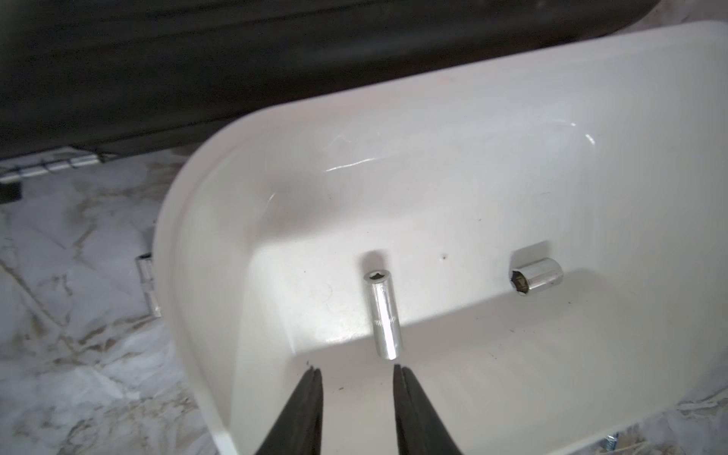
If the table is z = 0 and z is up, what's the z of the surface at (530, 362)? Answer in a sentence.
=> Its height is 0.020 m.
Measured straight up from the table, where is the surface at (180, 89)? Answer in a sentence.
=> It's 0.057 m up.
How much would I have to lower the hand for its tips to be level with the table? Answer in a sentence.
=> I'd estimate 0.063 m.
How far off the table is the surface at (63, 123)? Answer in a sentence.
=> Its height is 0.057 m.
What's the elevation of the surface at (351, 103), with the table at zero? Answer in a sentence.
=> Its height is 0.063 m.
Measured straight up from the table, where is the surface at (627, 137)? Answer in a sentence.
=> Its height is 0.019 m.
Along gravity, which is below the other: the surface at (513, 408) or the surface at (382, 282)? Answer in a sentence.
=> It's the surface at (382, 282).
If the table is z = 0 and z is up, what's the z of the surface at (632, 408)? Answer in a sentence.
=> Its height is 0.059 m.
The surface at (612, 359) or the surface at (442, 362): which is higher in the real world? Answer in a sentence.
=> It's the surface at (612, 359).
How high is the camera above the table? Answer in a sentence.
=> The camera is at 0.143 m.
